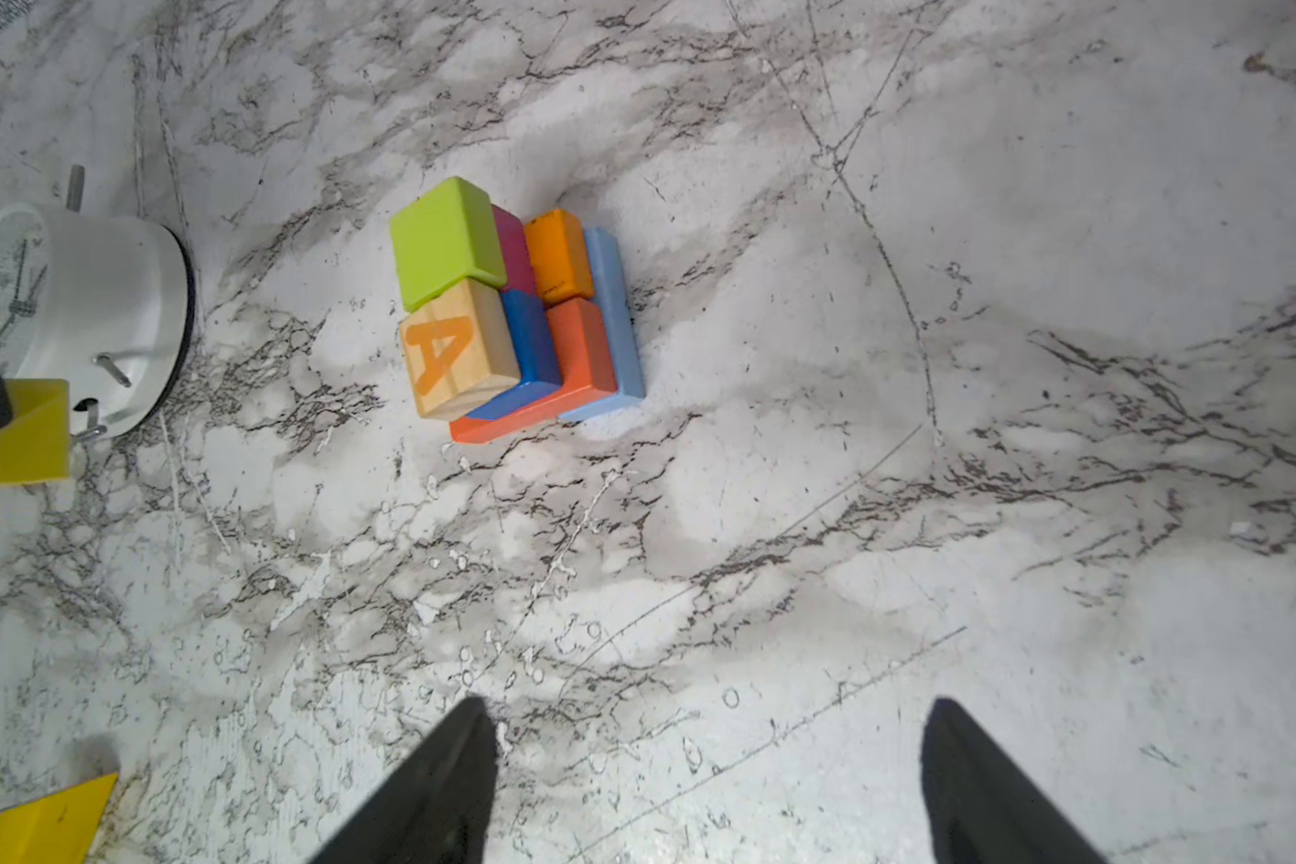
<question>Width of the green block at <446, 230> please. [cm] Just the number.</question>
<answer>3.2</answer>
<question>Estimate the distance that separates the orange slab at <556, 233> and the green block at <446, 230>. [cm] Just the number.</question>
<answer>3.6</answer>
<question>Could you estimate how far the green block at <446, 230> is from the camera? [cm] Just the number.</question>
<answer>18.5</answer>
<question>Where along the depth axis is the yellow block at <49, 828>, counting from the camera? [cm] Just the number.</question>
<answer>29.1</answer>
